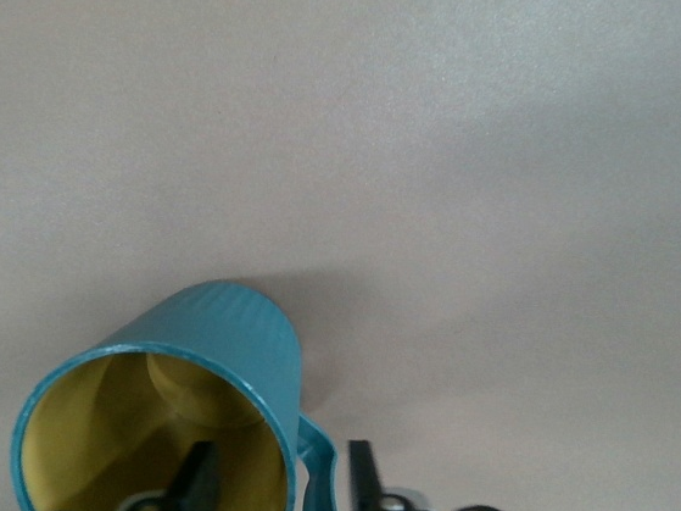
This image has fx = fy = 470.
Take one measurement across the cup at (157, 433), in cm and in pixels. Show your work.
True size ≈ 10.7 cm
Opposite edges: (12, 441), (318, 426)
Apparent size = sqrt((318 - 12)^2 + (441 - 426)^2) = 306 px
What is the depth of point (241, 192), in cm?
20.9
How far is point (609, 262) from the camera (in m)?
0.209
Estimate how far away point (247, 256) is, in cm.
21.5
